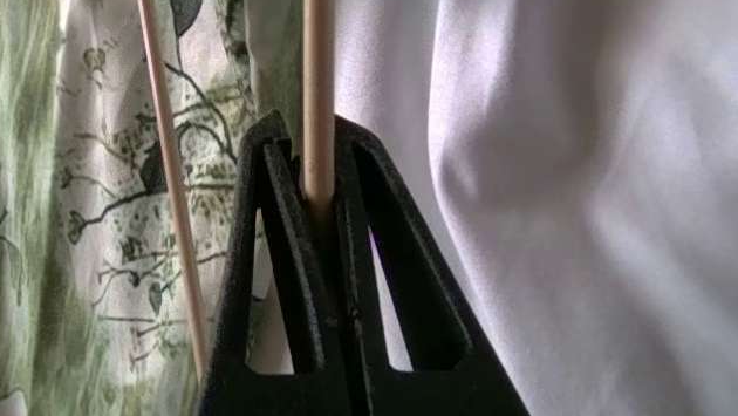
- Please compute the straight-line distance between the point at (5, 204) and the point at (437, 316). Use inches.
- 8.6 in
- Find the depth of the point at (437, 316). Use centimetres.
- 9.5 cm
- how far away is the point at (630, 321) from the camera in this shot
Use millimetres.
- 132 mm
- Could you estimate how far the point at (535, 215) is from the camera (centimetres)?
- 13.9 cm
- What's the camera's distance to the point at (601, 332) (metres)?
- 0.135 m
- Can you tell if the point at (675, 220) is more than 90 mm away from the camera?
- yes
